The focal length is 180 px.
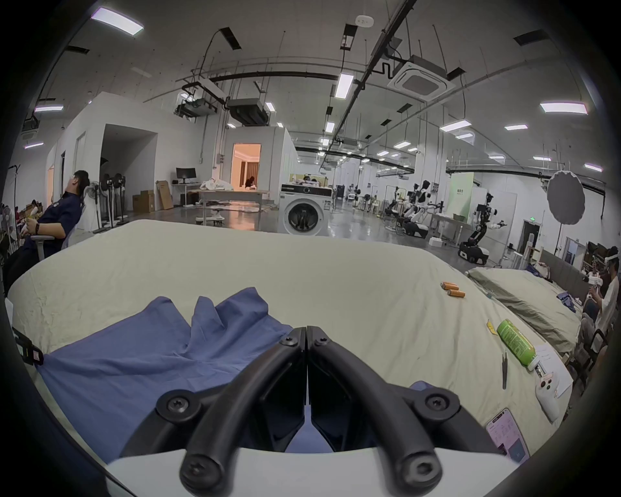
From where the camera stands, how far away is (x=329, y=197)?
203.1 centimetres

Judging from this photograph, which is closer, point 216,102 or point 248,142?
point 216,102

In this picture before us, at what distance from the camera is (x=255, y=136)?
5952mm

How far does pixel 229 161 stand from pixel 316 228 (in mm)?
6104

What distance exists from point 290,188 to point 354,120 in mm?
7842

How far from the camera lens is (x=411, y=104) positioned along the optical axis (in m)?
5.30

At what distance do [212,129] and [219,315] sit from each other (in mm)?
7370

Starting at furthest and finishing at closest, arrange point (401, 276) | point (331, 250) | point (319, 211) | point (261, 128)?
point (261, 128), point (319, 211), point (331, 250), point (401, 276)

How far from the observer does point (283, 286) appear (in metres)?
0.48

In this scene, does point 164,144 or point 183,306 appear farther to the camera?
point 164,144

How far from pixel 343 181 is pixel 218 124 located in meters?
5.60

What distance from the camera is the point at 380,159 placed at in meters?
7.28

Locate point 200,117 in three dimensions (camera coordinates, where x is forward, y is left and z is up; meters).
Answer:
(4.848, 4.067, 4.846)

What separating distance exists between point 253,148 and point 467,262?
307.60 inches

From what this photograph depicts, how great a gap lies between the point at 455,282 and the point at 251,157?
7.95 meters

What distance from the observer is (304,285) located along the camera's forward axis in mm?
501

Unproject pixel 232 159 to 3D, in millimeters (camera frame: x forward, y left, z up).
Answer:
(6208, 3065, 3496)

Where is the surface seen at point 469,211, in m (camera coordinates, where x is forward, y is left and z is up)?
(3.560, -4.130, 0.990)

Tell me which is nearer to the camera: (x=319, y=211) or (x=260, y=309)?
(x=260, y=309)

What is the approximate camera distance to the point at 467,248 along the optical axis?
2942 millimetres

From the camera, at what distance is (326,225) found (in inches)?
84.60

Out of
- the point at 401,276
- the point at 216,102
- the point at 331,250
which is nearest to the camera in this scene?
the point at 401,276

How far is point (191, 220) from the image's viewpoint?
3472mm
